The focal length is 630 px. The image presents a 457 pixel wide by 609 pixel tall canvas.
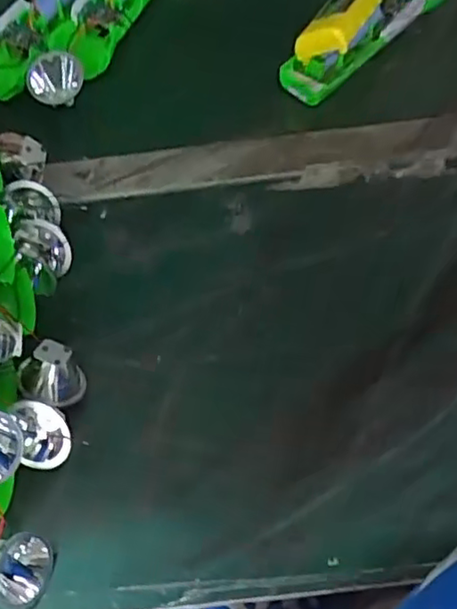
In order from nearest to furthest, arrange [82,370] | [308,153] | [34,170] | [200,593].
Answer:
[200,593] → [82,370] → [34,170] → [308,153]

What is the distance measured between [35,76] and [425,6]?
0.325 meters

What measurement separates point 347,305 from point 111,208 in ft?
0.612

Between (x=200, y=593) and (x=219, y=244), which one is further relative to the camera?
(x=219, y=244)

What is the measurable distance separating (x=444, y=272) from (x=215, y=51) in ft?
1.268

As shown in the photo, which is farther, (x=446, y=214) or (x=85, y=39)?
(x=85, y=39)

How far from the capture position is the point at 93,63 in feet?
1.782

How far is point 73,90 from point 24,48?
59 mm

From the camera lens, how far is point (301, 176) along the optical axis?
1.658 feet

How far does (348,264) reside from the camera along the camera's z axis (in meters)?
0.470

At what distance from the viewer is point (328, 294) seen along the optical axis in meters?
0.465

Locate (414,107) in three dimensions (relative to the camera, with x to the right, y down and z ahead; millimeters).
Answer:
(195, -203, 753)

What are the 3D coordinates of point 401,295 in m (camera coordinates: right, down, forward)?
(0.118, -0.003, 0.462)

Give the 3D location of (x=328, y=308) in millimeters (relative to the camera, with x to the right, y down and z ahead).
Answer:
(69, 6, 463)

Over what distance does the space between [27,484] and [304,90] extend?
1.241ft

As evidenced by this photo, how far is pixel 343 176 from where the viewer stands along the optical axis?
509 millimetres

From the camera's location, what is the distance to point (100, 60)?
0.546m

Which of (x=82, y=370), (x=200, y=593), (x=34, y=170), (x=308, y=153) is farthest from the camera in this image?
(x=308, y=153)

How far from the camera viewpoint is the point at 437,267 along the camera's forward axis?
46.6 centimetres

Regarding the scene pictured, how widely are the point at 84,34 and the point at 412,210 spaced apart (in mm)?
306

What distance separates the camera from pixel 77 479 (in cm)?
38.1

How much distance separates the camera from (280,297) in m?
0.464
